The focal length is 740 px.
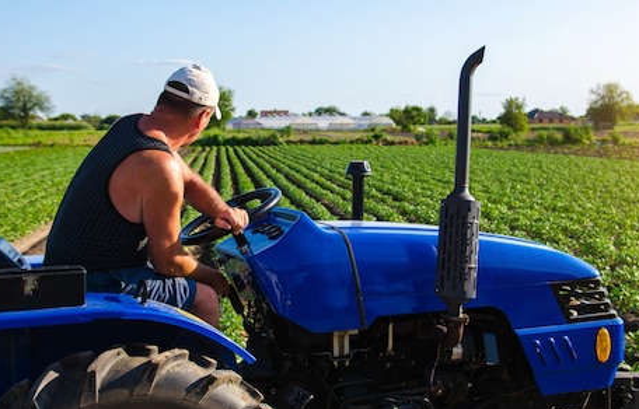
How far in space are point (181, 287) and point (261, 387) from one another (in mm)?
585

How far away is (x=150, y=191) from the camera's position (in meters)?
2.66

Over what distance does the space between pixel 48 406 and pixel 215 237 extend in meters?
1.24

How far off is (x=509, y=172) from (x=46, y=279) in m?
32.0

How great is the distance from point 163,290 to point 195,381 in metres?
0.53

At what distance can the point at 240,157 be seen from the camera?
4540 centimetres

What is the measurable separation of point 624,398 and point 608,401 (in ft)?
0.26

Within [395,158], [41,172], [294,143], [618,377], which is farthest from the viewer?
[294,143]

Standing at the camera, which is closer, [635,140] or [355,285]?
[355,285]

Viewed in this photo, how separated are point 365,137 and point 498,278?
73.7m

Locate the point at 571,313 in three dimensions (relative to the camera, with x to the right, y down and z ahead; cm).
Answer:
(107, 46, 312)

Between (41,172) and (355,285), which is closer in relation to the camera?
(355,285)

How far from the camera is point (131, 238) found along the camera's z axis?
2.80 metres

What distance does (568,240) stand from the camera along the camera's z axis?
42.0 ft

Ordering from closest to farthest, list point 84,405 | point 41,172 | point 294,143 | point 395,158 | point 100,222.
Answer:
point 84,405
point 100,222
point 41,172
point 395,158
point 294,143

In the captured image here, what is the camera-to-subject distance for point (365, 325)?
2.83m

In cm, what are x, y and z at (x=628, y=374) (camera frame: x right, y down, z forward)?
(140, 77, 331)

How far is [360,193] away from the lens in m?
3.57

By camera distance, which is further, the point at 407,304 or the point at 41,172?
the point at 41,172

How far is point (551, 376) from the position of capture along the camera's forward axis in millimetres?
3085

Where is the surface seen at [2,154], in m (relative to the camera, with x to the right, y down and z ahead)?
(-21.84, -3.42, 51.32)

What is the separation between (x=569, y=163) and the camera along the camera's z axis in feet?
138

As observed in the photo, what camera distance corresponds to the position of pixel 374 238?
2.92m
